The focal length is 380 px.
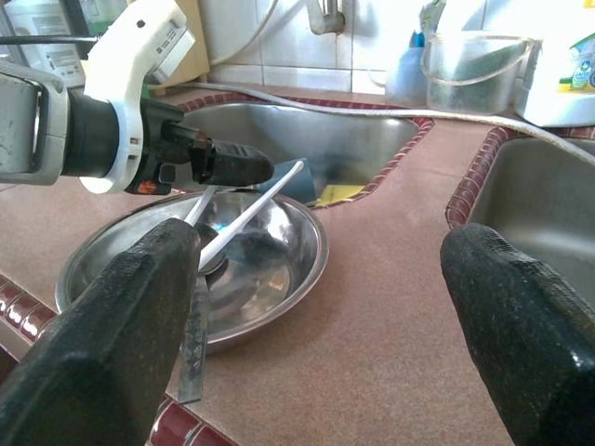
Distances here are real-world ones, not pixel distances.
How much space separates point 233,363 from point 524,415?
136 mm

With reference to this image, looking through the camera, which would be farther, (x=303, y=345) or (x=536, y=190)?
(x=536, y=190)

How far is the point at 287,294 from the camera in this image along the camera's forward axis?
0.703ft

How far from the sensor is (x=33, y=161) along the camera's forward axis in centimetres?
17.9

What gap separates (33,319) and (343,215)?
210mm

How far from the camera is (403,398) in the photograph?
0.157 metres

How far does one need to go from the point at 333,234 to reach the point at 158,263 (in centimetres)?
19.9

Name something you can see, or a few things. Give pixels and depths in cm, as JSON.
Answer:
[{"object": "steel bowl", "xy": [280, 270], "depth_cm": 23.5}]

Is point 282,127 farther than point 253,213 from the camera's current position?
Yes

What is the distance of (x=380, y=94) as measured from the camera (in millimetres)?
606

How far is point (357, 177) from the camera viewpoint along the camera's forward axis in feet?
1.994

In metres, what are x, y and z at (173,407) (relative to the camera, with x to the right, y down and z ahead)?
(-0.052, 0.082, 0.160)

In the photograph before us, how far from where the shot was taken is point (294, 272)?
0.230m

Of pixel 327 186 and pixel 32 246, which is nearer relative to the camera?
pixel 32 246

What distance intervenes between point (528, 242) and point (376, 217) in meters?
0.317

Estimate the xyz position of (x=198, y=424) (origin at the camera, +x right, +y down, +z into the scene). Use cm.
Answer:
(-4.0, 8.5, 15.3)

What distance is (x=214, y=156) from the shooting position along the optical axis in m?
0.247

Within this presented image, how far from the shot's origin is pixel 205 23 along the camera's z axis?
73.7 centimetres
